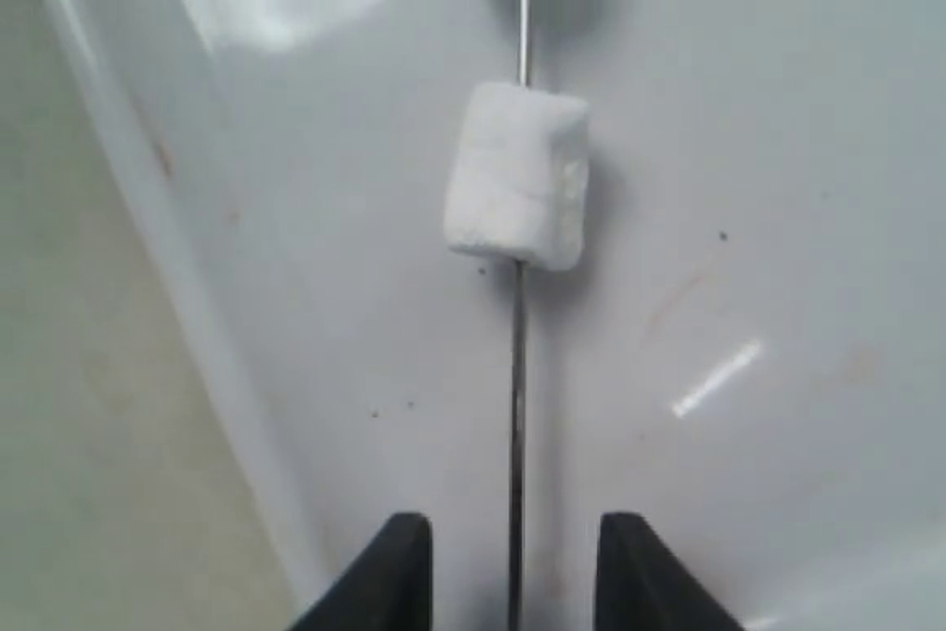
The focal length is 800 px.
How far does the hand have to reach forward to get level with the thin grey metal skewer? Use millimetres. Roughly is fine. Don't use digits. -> Twenty-five millimetres.
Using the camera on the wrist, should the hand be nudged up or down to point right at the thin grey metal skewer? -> Up.
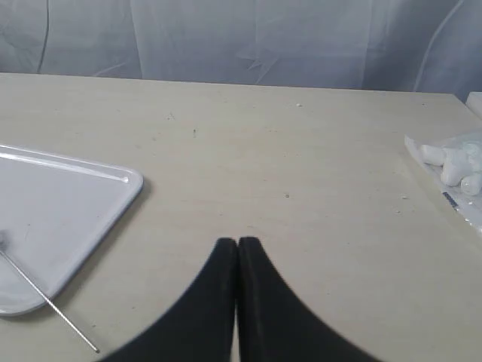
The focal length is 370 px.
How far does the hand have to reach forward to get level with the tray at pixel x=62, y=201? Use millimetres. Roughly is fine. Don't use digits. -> Two hundred fifty-eight millimetres.
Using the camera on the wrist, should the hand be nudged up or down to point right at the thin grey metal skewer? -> Down.
